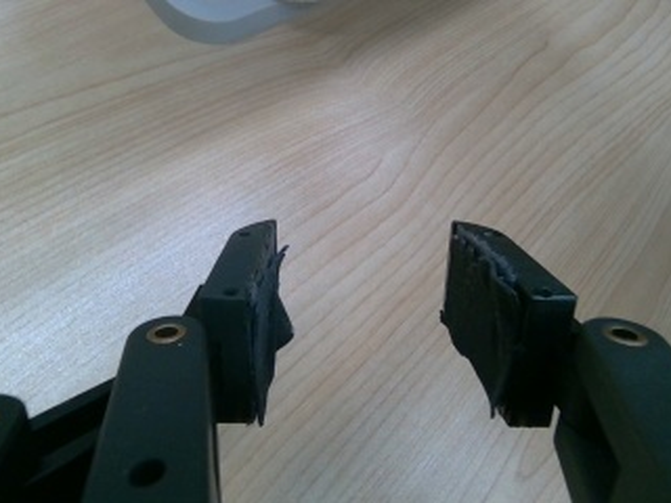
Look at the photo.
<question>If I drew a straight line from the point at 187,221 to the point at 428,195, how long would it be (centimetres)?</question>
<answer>10.4</answer>
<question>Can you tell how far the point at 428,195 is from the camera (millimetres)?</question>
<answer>203</answer>
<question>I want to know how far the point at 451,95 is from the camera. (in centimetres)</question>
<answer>23.1</answer>
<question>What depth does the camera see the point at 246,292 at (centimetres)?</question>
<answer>7.6</answer>
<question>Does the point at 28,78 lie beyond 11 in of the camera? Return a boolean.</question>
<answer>False</answer>
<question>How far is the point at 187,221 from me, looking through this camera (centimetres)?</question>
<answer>15.9</answer>
